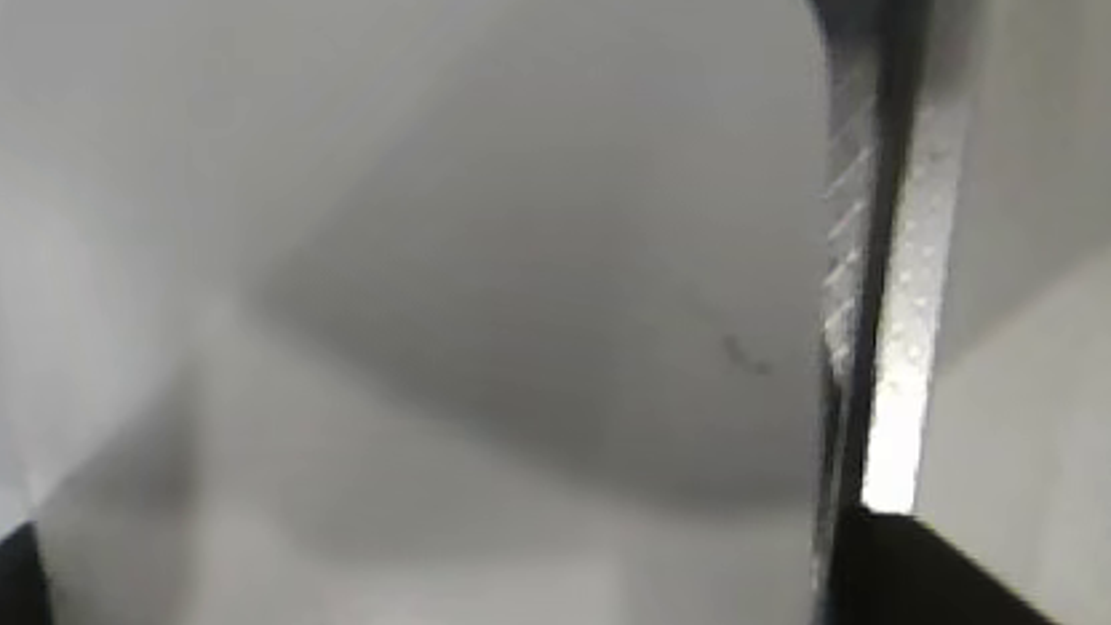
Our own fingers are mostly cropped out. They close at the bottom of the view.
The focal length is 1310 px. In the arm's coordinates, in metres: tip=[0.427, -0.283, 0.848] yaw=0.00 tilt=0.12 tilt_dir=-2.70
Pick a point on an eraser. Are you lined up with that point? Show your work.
Eraser: at (415, 458)
Spot straight below the gripper: (458, 600)
Error right in the picture: about -0.002 m
Error up in the picture: about 0.023 m
Picture right, in the arm's axes = (cos(yaw), sin(yaw)) = (cos(0.00), sin(0.00)) = (1.000, 0.000)
Picture up, in the arm's axes = (-sin(yaw), cos(yaw)) = (0.000, 1.000)
Move = error right * picture right + error up * picture up = -0.002 * (1.000, 0.000) + 0.023 * (0.000, 1.000) = (-0.002, 0.023) m
Goal = tip + move = (0.427, -0.283) + (-0.002, 0.023) = (0.425, -0.260) m
Length of the move = sqrt((-0.002)^2 + 0.023^2) = 0.023 m
Lined up (within 0.02 m)? 0.023 >= 0.02, so no
